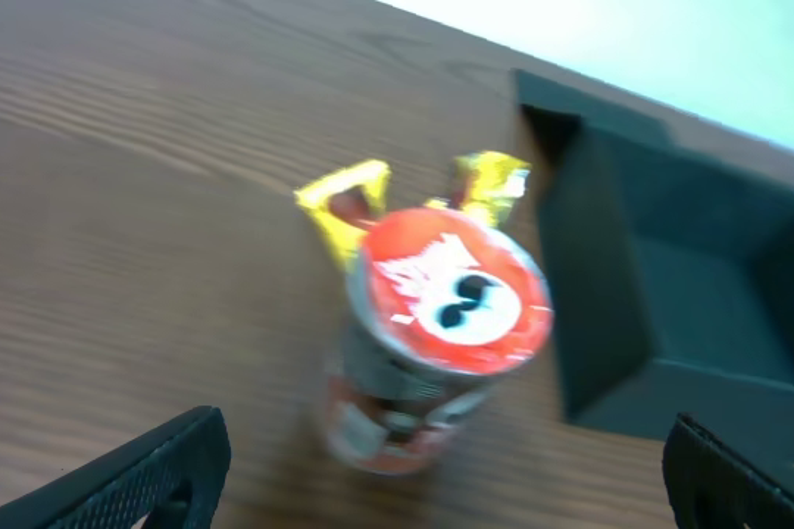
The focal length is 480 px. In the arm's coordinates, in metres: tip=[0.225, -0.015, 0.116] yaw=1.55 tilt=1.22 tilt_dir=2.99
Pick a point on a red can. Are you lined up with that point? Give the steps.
Red can: at (447, 325)
Where the gripper would land if lowered vertically: below the picture
Offset right in the picture ≈ 0.012 m
Offset up in the picture ≈ 0.049 m
Picture right, in the arm's axes = (cos(yaw), sin(yaw)) = (cos(1.55), sin(1.55)) = (0.021, 1.000)
Picture up, in the arm's axes = (-sin(yaw), cos(yaw)) = (-1.000, 0.021)
Move = offset right × picture right + offset up × picture up = 0.012 × (0.021, 1.000) + 0.049 × (-1.000, 0.021) = (-0.049, 0.013) m
Target = tip + move = (0.225, -0.015) + (-0.049, 0.013) = (0.176, -0.002) m
Distance to move = √((-0.049)² + 0.013²) = 0.051 m
Lined up (within 0.02 m)? 0.051 ≥ 0.02, so no
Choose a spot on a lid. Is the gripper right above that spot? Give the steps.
Lid: at (458, 288)
Where the gripper would land if lowered vertically: below the picture
Offset right in the picture ≈ 0.017 m
Offset up in the picture ≈ 0.065 m
Picture right, in the arm's axes = (cos(yaw), sin(yaw)) = (cos(1.55), sin(1.55)) = (0.021, 1.000)
Picture up, in the arm's axes = (-sin(yaw), cos(yaw)) = (-1.000, 0.021)
Move = offset right × picture right + offset up × picture up = 0.017 × (0.021, 1.000) + 0.065 × (-1.000, 0.021) = (-0.065, 0.018) m
Target = tip + move = (0.225, -0.015) + (-0.065, 0.018) = (0.160, 0.003) m
Distance to move = √((-0.065)² + 0.018²) = 0.067 m
Lined up (within 0.02 m)? 0.067 ≥ 0.02, so no
